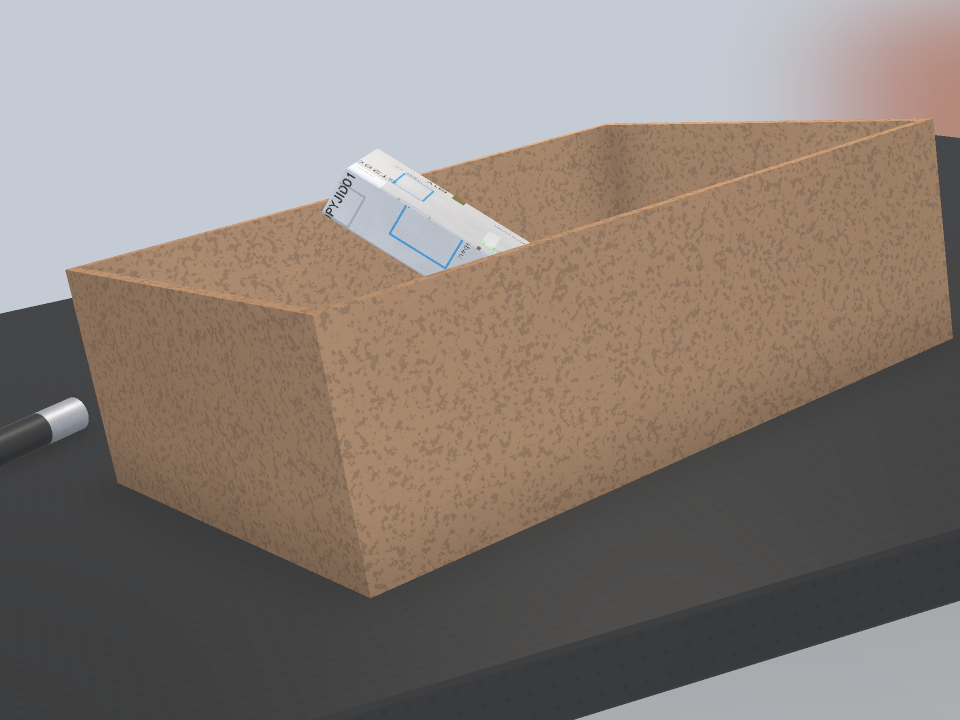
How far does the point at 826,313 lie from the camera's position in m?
0.76

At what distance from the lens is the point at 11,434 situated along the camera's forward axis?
35.06 inches

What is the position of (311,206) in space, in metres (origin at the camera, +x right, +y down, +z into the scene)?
(-0.097, -0.088, 0.867)

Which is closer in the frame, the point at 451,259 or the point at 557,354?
the point at 557,354

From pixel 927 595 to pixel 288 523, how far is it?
0.27 m

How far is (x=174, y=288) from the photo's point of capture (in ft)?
2.25

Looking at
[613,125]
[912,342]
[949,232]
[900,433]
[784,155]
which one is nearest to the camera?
[900,433]

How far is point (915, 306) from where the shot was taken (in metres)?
0.80

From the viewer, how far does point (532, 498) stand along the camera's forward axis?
659 mm

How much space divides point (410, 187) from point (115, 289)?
0.16 metres

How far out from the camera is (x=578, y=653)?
54.5 centimetres

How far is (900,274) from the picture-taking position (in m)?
0.79

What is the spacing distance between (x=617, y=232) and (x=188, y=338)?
0.656 ft

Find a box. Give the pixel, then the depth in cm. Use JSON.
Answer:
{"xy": [413, 217], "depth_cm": 74.1}

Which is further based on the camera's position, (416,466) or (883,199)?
(883,199)

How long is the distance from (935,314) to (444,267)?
26.9 cm

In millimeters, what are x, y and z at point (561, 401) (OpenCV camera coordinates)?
(36, 18, 662)

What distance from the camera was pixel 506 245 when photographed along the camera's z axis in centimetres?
77.5
